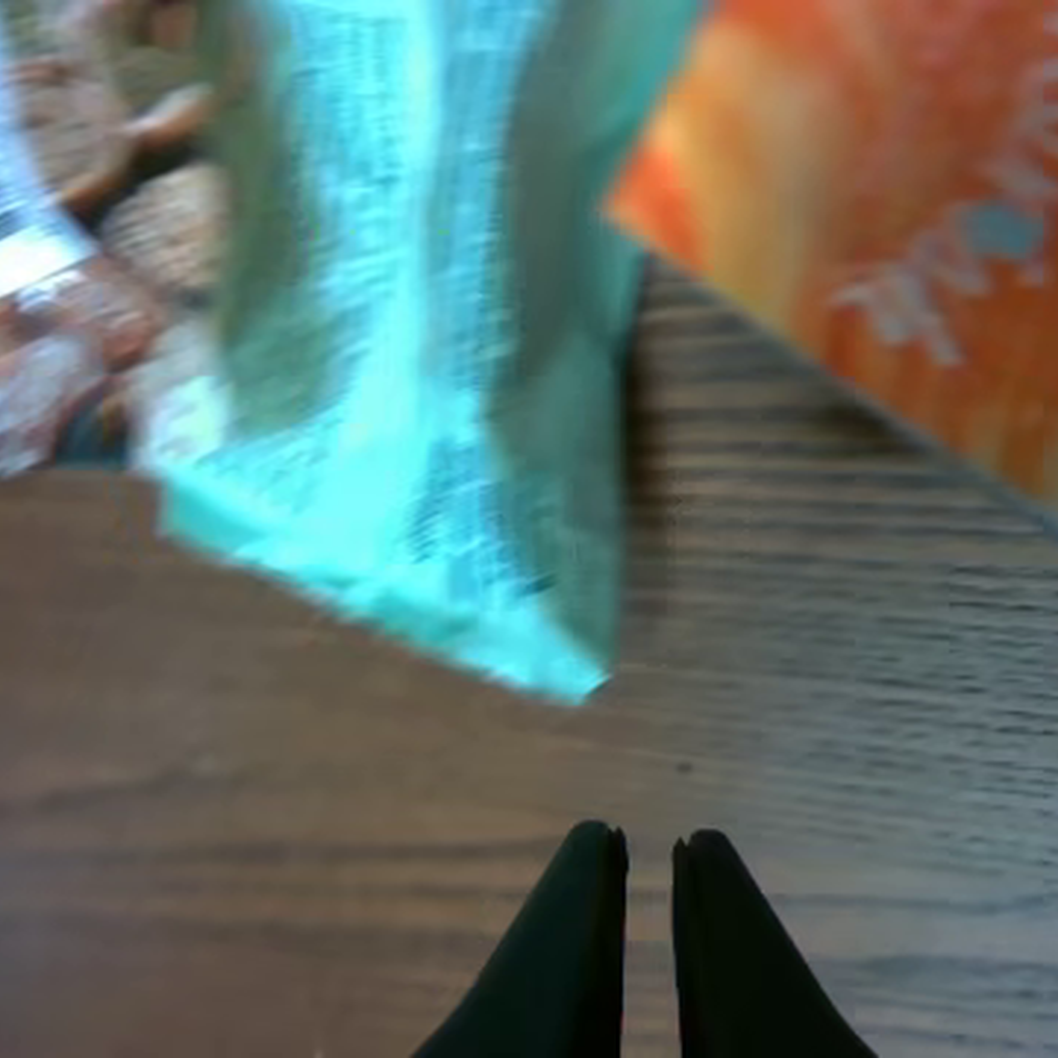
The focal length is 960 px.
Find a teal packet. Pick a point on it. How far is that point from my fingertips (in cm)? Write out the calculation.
Where the fingertips would meet: at (656, 875), depth ≈ 9.5 cm
Teal packet: at (427, 119), depth ≈ 9.8 cm
Forward = object depth − fingertip depth = 9.8 − 9.5 = 0.3 cm
Right of the fingertips ≈ -2.4 cm
Down from the fingertips ≈ -7.7 cm
Total distance = √(forward² + right² + down²) = √(0.3² + (-2.4)² + (-7.7)²) = 8.1 cm
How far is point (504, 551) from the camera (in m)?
0.11
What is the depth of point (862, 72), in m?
0.09
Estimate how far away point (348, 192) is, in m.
0.10
